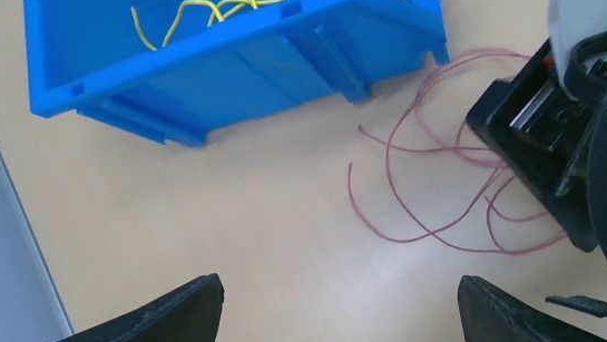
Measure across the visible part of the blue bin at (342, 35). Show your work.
Actual span ≈ 24.7 cm
Edges: (28, 54), (447, 54)
Span in the image = 447 − 28 = 419 px
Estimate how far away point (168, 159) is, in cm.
35.5
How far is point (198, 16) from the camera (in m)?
0.347
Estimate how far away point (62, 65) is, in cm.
26.0
